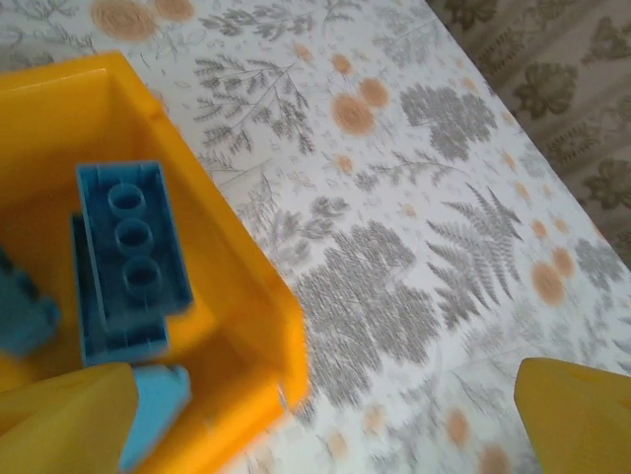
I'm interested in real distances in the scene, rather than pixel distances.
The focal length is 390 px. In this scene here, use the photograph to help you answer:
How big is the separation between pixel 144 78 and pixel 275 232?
0.136 meters

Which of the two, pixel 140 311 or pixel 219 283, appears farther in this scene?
pixel 219 283

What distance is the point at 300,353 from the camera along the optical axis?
0.558 feet

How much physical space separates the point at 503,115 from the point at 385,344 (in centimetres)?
31.5

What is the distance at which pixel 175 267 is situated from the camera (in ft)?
0.496

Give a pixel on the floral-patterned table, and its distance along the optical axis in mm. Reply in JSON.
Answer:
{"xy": [414, 178], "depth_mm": 331}

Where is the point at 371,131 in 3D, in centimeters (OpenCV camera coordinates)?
(4.5, -9.1, 32.9)

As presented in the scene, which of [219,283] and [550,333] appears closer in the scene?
[219,283]

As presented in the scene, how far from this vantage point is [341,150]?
0.307 metres

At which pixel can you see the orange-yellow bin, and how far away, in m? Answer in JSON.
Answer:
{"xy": [251, 297], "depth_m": 0.170}

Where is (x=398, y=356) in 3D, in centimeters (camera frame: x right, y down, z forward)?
(5.4, 8.1, 26.1)

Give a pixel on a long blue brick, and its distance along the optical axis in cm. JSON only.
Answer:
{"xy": [133, 242], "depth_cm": 15.2}

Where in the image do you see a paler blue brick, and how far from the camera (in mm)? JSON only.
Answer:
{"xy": [159, 400], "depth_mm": 157}

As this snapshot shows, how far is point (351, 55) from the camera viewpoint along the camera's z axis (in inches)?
13.97

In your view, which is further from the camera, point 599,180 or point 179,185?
point 599,180

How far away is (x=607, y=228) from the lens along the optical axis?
1.528ft

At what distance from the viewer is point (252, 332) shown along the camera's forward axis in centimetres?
18.7

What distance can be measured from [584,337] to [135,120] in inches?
15.76

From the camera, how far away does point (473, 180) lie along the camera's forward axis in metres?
0.366

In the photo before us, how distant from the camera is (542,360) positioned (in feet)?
0.279

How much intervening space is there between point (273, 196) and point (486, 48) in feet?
1.237
